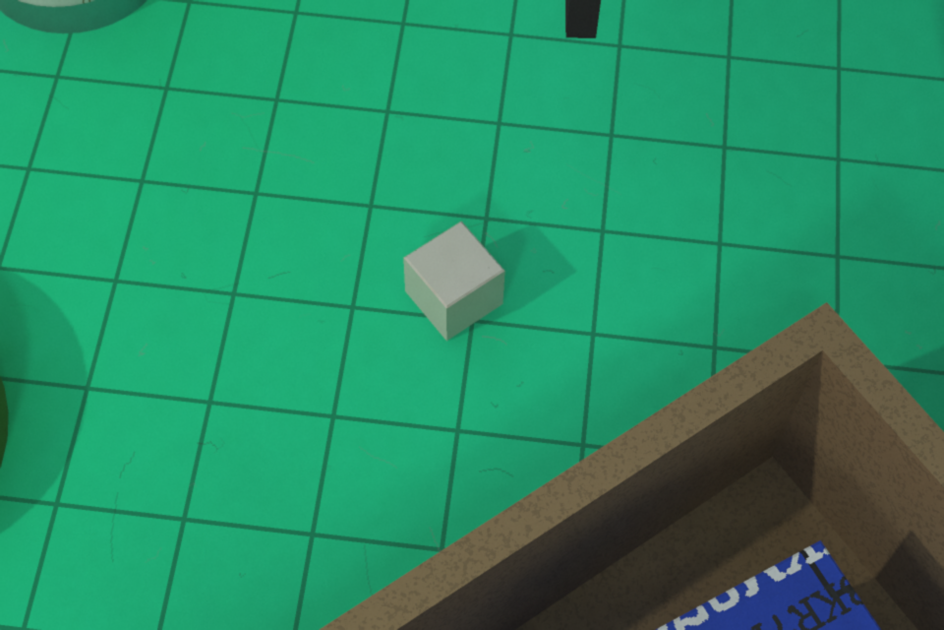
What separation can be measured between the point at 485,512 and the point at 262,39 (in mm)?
197

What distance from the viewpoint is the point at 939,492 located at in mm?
396

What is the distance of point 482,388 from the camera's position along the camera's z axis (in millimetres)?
487

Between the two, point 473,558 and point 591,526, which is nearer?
point 473,558

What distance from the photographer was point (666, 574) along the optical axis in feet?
1.494

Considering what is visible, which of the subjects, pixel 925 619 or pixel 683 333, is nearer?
pixel 925 619

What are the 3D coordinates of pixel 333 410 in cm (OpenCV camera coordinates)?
(-4.3, 3.0, 48.3)

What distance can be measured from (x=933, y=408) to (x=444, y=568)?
0.620 feet

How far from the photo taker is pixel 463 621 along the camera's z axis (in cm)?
40.5

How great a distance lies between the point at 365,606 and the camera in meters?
0.375

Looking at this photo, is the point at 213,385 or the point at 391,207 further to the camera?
the point at 391,207

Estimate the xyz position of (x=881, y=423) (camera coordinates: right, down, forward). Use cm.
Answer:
(10.8, 2.9, 40.3)

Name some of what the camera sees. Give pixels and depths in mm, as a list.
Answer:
- cube [453, 281]: 479 mm

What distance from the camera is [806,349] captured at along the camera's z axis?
16.17 inches

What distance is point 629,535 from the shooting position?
441 millimetres

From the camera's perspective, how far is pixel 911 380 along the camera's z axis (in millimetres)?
490

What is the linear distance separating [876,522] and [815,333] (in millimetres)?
63

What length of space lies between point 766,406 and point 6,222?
26.1 centimetres
